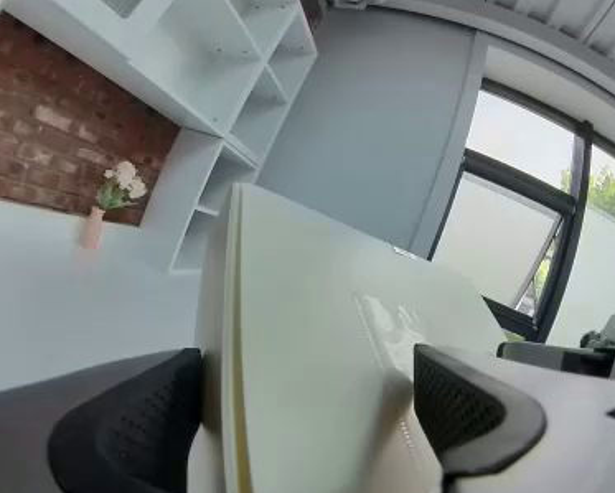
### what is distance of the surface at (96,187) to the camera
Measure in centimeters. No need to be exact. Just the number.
70

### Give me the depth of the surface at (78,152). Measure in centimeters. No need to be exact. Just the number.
59

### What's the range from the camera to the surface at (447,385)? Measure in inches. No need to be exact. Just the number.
3

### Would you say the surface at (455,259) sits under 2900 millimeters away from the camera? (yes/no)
yes

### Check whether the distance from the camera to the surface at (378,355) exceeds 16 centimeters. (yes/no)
no

